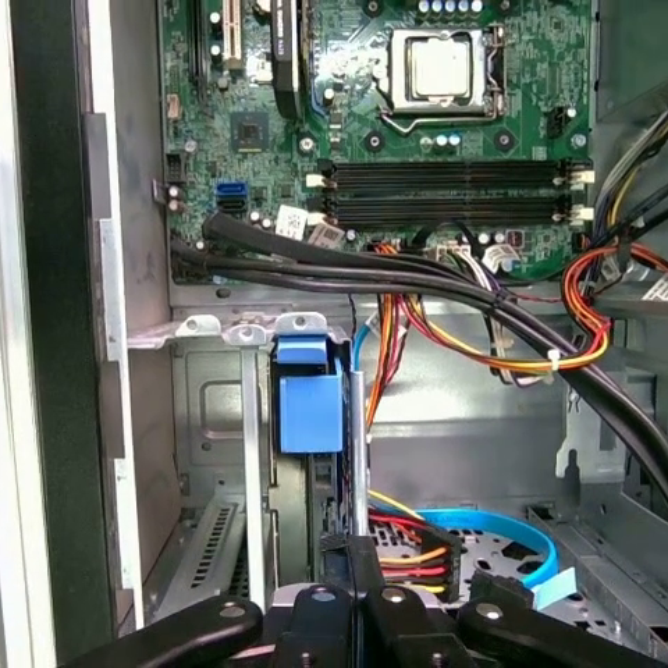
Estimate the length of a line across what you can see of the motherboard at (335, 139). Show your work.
Actual size ≈ 24.5 cm
Edges: (166, 139), (587, 139)
Apparent size = 587 - 166 = 421 px
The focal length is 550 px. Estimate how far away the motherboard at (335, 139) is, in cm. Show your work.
Depth = focal length · actual size / apparent size = 550 · 24.5 / 421 = 32.0 cm
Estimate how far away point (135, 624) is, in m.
0.19
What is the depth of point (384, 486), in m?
0.35
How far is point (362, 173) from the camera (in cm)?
31.5
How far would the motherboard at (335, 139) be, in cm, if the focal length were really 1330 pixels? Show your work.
Depth = focal length · actual size / apparent size = 1330 · 24.5 / 421 = 77.4 cm
